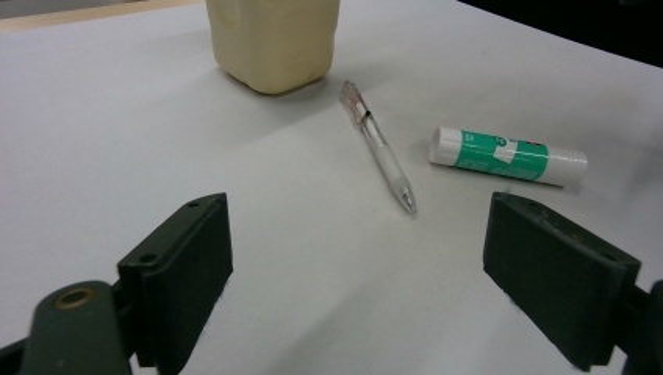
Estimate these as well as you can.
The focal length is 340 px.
distance from camera to pixel column 415, row 328: 15.0 centimetres
depth to pixel column 527, row 128: 28.4 centimetres
the cup at column 274, row 39 depth from viewpoint: 23.2 centimetres
the cup at column 274, row 39 → pixel column 319, row 72 length: 6.2 centimetres
